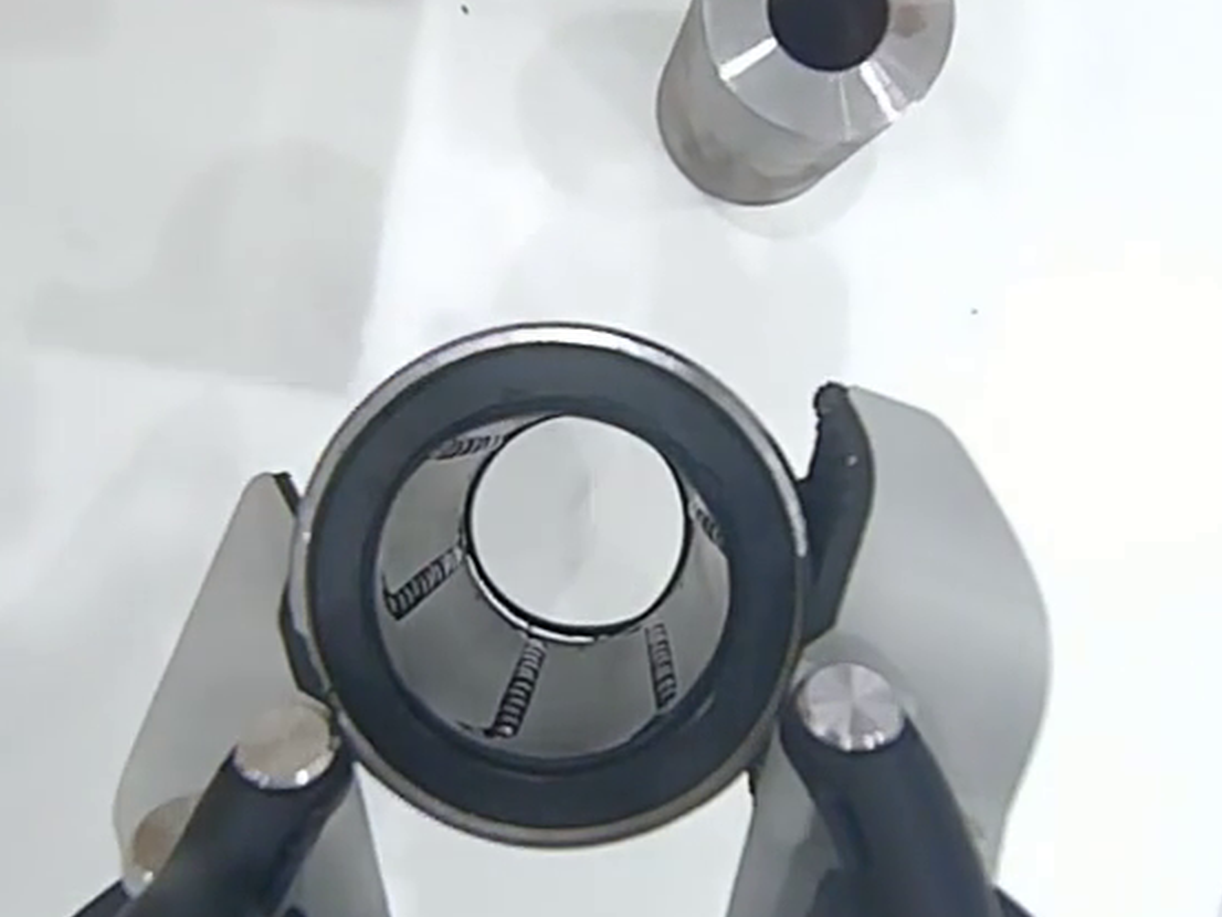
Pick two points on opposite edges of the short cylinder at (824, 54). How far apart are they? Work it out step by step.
True size ≈ 3.6 cm
Endpoints: (692, 1), (924, 94)
Apparent size = sqrt((924 - 692)^2 + (94 - 1)^2) = 250 px
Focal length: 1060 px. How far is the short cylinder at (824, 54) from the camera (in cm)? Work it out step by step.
Depth = focal length * true size / apparent size = 1060 * 3.6 / 250 = 15.3 cm
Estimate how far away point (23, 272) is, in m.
0.20
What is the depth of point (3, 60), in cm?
19.3
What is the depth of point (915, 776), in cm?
8.1
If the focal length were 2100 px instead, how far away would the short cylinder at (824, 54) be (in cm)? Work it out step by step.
Depth = focal length * true size / apparent size = 2100 * 3.6 / 250 = 30.2 cm
